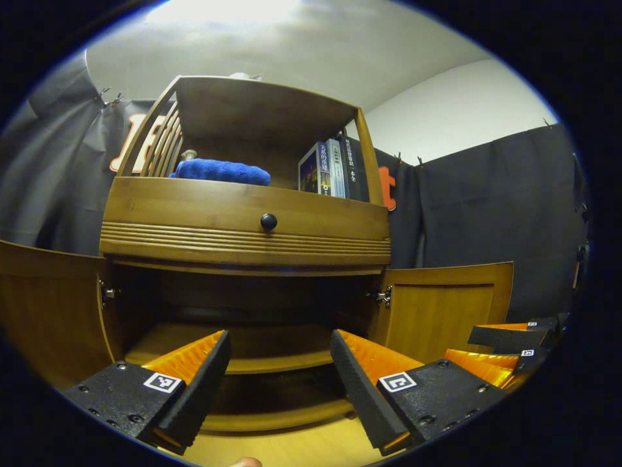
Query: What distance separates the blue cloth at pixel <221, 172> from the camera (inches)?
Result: 12.8 inches
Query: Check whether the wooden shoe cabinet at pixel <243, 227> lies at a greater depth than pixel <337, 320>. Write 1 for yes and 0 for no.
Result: 0
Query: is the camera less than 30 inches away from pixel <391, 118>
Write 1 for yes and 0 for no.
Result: 0
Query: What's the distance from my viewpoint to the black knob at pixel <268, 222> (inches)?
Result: 11.9 inches
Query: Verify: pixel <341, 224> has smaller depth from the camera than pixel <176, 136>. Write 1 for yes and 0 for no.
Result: 1
